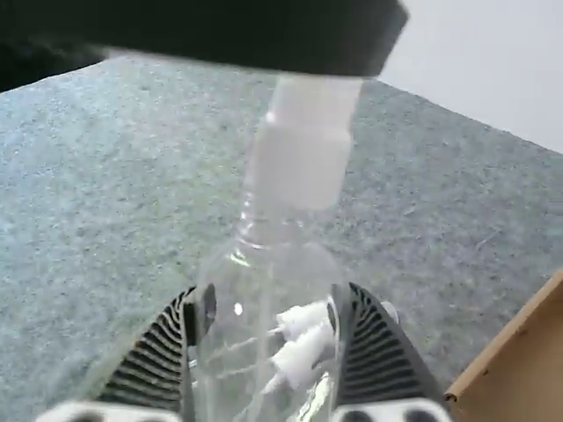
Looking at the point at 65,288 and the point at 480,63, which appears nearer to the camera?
the point at 65,288

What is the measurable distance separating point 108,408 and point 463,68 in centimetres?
42.6

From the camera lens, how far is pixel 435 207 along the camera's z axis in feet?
1.05

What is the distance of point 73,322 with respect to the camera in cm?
25.2

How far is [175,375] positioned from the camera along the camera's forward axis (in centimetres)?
8.7

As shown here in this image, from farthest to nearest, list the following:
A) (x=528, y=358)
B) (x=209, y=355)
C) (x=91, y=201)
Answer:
(x=91, y=201) > (x=528, y=358) > (x=209, y=355)

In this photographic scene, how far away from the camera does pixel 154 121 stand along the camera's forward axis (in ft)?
1.29

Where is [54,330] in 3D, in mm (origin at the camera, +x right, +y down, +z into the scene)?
(-147, 74, 249)

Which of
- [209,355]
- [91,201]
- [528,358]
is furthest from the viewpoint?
[91,201]

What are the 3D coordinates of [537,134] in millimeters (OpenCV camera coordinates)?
(234, -73, 375)

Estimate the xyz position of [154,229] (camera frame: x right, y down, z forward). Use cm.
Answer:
(-10.3, 1.3, 30.2)

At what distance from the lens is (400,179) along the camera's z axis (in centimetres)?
34.0

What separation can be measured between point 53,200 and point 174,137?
0.12m

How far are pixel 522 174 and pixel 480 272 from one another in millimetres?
117

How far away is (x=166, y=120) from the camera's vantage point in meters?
0.40

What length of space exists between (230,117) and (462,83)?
23.8 cm

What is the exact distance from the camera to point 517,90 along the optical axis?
376 mm

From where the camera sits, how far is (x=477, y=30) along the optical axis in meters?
0.38

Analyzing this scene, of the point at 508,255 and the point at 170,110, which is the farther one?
the point at 170,110

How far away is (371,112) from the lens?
1.328 ft

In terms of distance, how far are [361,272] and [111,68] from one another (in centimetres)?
37.7

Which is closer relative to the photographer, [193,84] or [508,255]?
[508,255]
